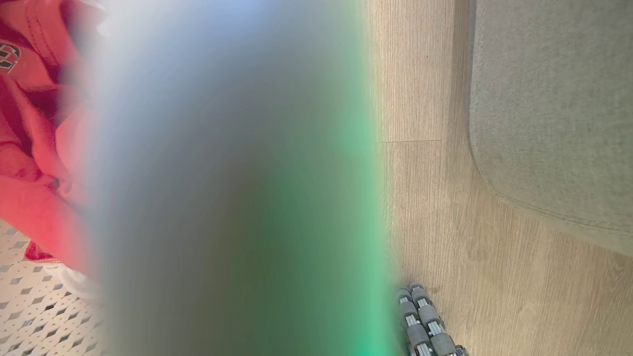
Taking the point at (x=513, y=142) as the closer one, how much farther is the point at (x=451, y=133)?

I'd say 16.5 cm.

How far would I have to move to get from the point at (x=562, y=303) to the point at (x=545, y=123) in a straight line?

It's about 44.0 cm.

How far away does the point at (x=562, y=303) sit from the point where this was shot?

Depth: 40.1 cm.

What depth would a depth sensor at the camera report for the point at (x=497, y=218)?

38.8 cm from the camera.

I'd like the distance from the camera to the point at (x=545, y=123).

Maybe 16.3 cm.

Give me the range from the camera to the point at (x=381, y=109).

It's about 37.3 cm away.

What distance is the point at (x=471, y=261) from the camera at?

Roughly 40.3 cm.

